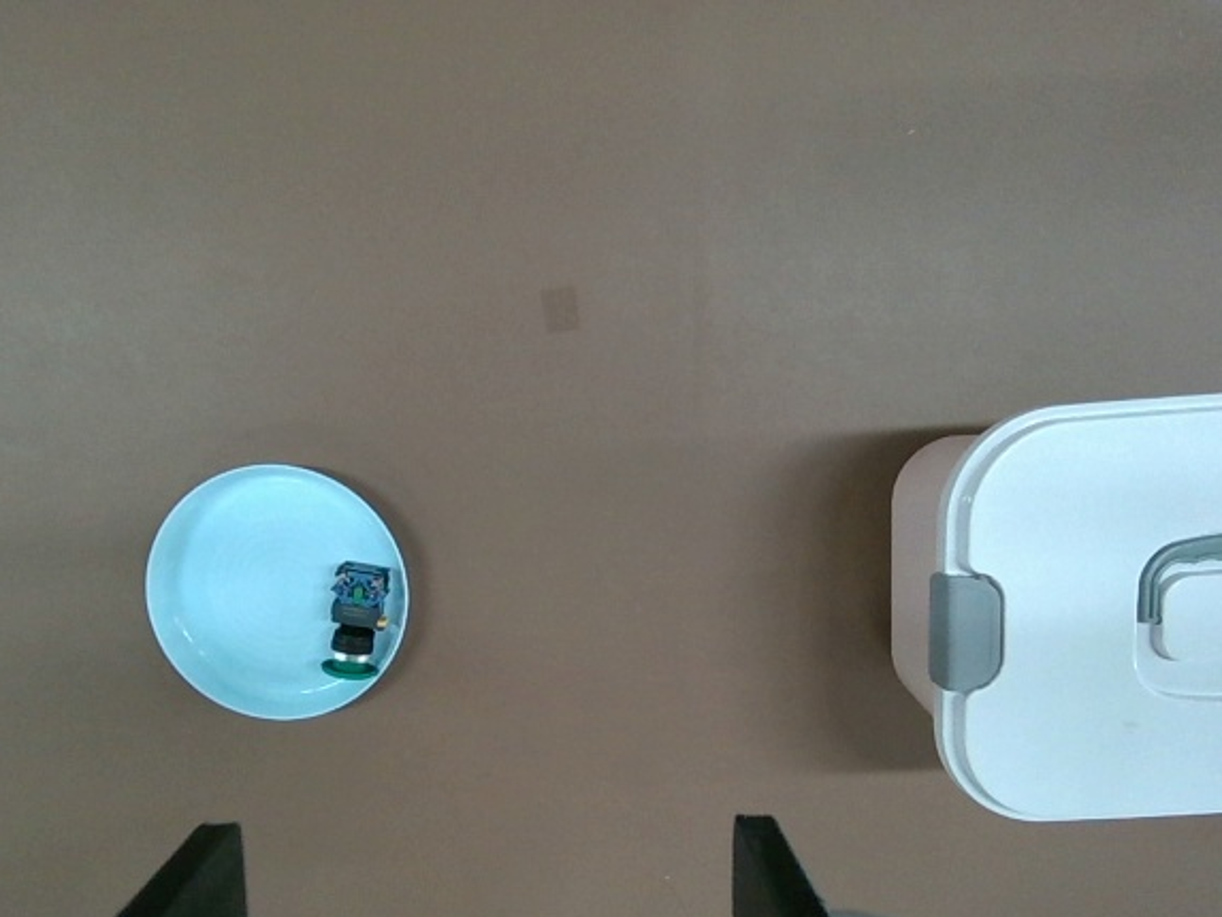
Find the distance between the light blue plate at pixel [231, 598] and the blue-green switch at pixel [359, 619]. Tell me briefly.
Roughly 4.1 inches in a straight line.

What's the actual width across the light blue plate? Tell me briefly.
7.3 inches, roughly.

